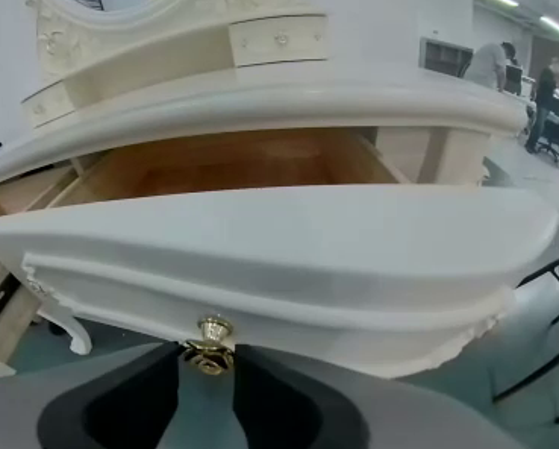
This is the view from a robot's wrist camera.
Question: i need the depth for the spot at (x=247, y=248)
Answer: 10.0 centimetres.

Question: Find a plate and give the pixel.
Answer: I don't see a plate.

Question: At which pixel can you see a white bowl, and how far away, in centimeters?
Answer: I can't find the white bowl in this picture.

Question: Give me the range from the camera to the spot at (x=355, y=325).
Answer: 11.3 centimetres.

